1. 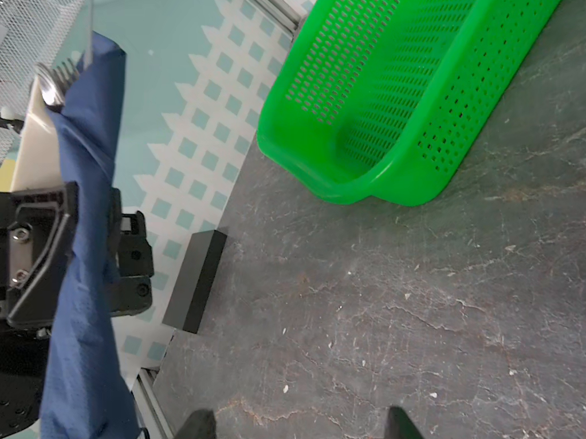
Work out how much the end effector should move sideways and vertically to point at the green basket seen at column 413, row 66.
right 13.2cm, up 3.5cm
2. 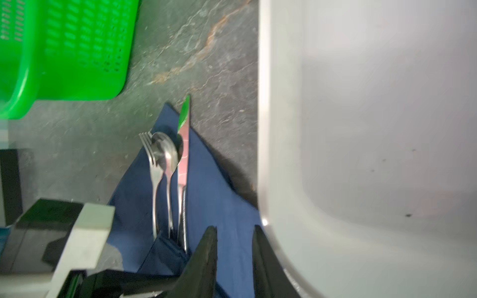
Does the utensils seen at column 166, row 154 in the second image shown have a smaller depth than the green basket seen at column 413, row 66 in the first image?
yep
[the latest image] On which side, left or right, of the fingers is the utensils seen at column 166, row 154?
left
